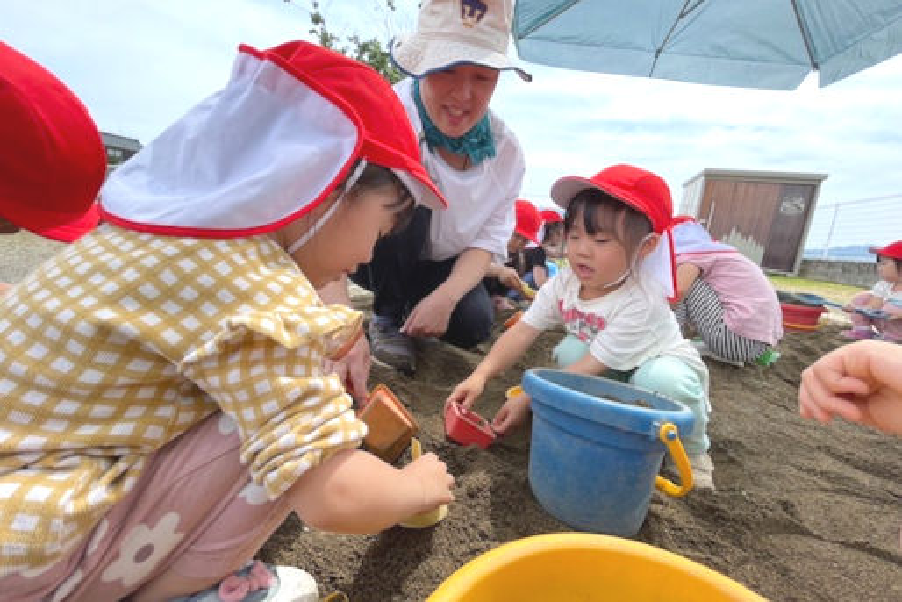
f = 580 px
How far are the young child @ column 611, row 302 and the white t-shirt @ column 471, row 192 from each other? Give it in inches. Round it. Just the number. 18
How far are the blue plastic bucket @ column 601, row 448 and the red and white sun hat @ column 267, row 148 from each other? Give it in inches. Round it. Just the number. 24
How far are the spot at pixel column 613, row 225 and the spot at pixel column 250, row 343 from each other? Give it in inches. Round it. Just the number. 32
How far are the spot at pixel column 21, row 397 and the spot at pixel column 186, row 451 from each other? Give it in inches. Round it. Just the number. 7
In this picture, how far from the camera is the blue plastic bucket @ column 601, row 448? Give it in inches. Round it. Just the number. 34
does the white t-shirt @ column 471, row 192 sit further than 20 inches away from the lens Yes
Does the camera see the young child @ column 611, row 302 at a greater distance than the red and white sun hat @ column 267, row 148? Yes
